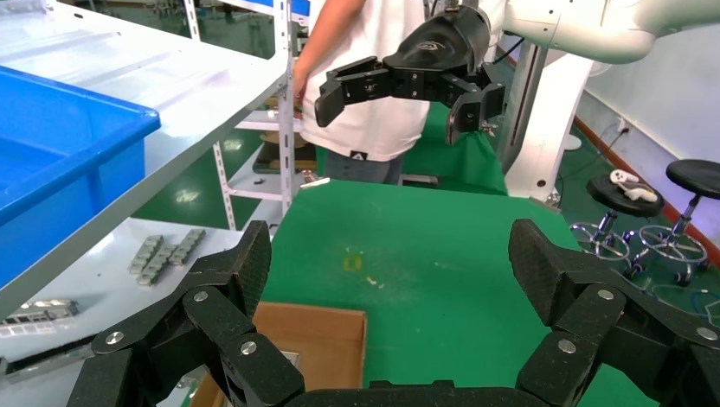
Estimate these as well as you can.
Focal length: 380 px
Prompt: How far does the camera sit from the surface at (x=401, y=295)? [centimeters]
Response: 62.4 centimeters

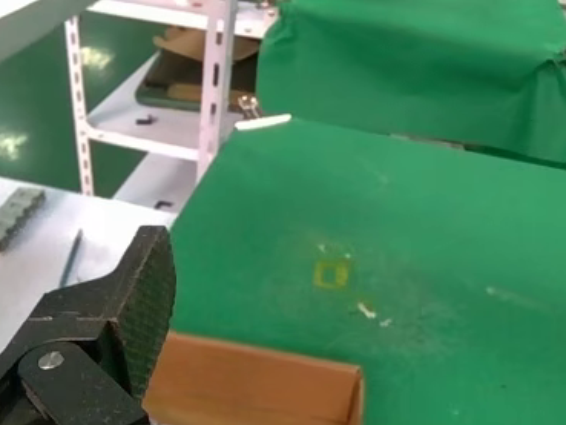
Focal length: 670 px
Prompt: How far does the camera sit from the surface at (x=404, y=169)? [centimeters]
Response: 79.6 centimeters

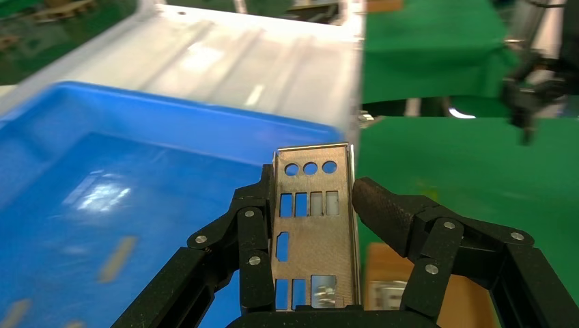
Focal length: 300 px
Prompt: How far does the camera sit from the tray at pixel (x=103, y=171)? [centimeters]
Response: 35.5 centimeters

